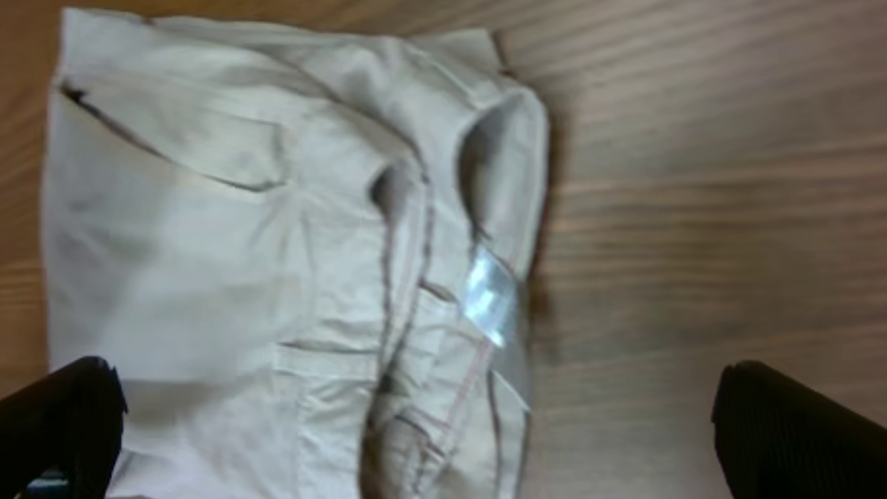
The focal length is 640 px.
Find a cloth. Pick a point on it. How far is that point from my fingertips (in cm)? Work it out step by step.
Where the fingertips would meet: at (415, 394), depth ≈ 9.5 cm
Cloth: at (420, 87), depth ≈ 26.4 cm
Ahead = object depth − fingertip depth = 26.4 − 9.5 = 16.9 cm
Right of the fingertips ≈ 0.1 cm
Down from the fingertips ≈ -6.6 cm
Straight-line distance = √(ahead² + right² + down²) = √(16.9² + 0.1² + (-6.6)²) = 18.1 cm
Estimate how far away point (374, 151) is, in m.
0.251
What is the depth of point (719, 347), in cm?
29.1
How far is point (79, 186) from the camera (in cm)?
31.9
